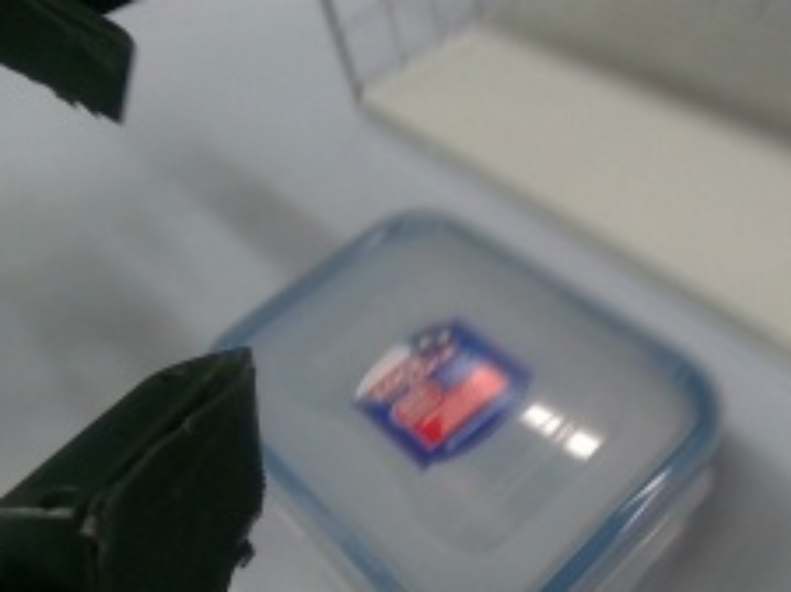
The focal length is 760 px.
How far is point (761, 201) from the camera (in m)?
0.265
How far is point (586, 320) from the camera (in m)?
0.195
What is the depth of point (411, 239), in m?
0.228
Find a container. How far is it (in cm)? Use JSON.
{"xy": [484, 425], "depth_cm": 18.0}
